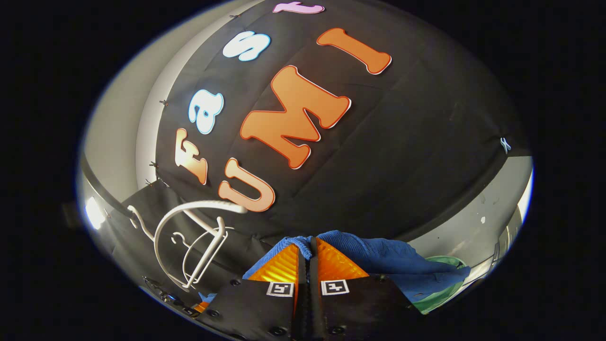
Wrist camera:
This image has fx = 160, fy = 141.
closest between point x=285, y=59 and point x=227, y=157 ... point x=285, y=59
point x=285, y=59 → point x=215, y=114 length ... 43.3 cm
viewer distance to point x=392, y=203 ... 68.9 cm
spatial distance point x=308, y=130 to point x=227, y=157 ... 41.3 cm
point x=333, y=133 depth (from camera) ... 57.2 cm
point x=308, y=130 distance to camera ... 57.1 cm
